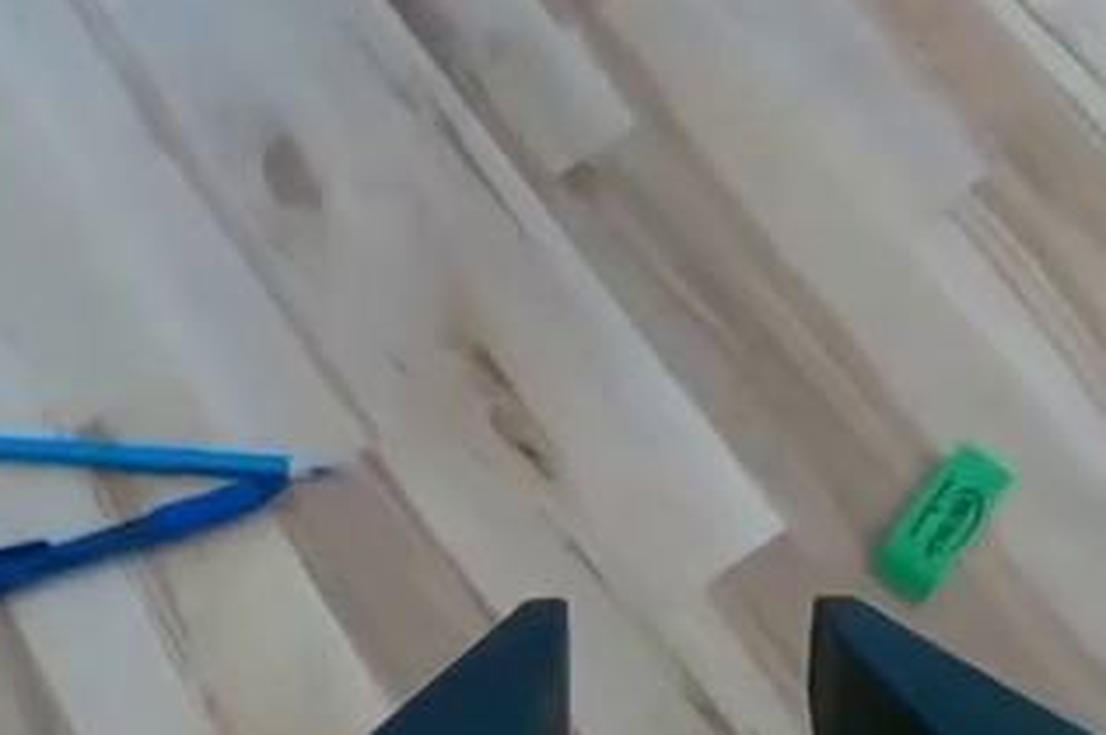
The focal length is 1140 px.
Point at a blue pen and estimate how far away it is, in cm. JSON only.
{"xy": [8, 568], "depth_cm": 36.8}
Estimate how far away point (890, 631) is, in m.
0.10
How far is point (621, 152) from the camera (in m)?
0.39
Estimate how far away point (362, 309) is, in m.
0.39
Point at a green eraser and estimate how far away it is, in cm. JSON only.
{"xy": [943, 519], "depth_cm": 34.3}
